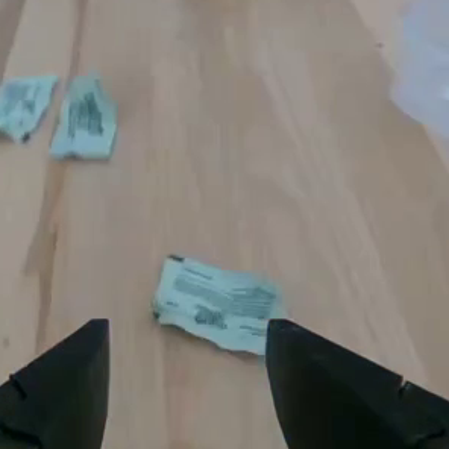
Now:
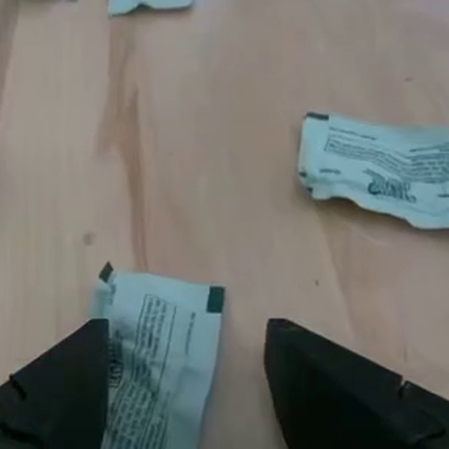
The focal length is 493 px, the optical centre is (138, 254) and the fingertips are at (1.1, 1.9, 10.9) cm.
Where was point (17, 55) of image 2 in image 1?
out of view
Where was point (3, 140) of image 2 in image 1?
out of view
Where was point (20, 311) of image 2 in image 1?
out of view
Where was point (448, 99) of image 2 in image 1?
[267, 251]
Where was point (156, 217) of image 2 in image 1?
[54, 330]
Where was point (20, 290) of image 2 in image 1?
out of view
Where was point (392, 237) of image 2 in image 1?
[205, 356]
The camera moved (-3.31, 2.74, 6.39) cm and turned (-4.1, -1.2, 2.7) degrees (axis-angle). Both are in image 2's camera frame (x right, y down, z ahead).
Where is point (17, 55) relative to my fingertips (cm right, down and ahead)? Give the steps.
In image 1: out of view, so can't triangulate
Estimated depth: about 17.8 cm
Right of the camera = (x - centre x) * depth / focal length = (17 - 138) * 17.8 / 493 = -4.4 cm
Down from the camera = (y - centre y) * depth / focal length = (55 - 254) * 17.8 / 493 = -7.2 cm
Offset = (right, down, depth) - fingertips = (-4.4, -7.2, 17.8) - (1.1, 1.9, 10.9) = (-5.5, -9.1, 6.9) cm
Between the fingers? no
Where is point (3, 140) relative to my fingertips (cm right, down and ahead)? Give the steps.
In image 1: out of view, so can't triangulate
Estimated depth: about 15.6 cm
Right of the camera = (x - centre x) * depth / focal length = (3 - 138) * 15.6 / 493 = -4.3 cm
Down from the camera = (y - centre y) * depth / focal length = (140 - 254) * 15.6 / 493 = -3.6 cm
Offset = (right, down, depth) - fingertips = (-4.3, -3.6, 15.6) - (1.1, 1.9, 10.9) = (-5.4, -5.5, 4.7) cm
Between the fingers? no
